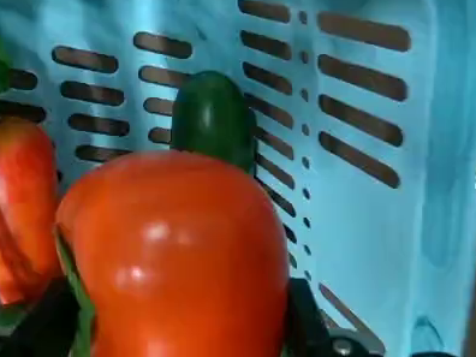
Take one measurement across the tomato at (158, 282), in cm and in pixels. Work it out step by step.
Physical size ≈ 5.5 cm
Endpoints: (82, 282), (286, 282)
Apparent size = 286 - 82 = 204 px
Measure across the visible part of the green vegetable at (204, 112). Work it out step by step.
Physical size ≈ 4.3 cm
Endpoints: (175, 103), (253, 129)
Apparent size = √((253 - 175)² + (129 - 103)²) = 82 px
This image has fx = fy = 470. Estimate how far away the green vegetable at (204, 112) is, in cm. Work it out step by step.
Distance from the camera = focal length · physical size / apparent size = 470 · 4.3 / 82 = 24.6 cm
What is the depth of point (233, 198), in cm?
12.5
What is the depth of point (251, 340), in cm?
12.0
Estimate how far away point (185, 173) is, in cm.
12.7
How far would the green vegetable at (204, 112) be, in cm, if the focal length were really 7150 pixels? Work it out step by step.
Distance from the camera = focal length · physical size / apparent size = 7150 · 4.3 / 82 = 374.9 cm
